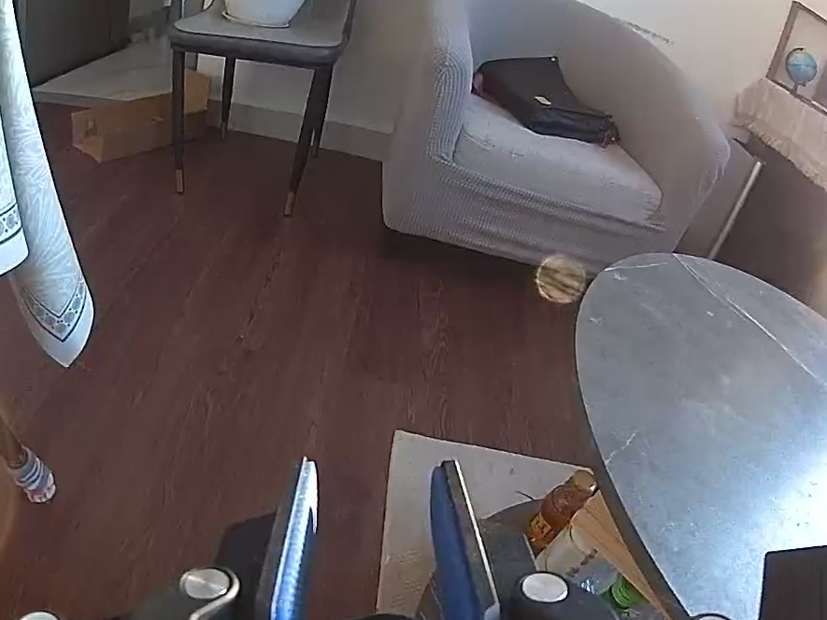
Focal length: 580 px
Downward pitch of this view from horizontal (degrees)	35
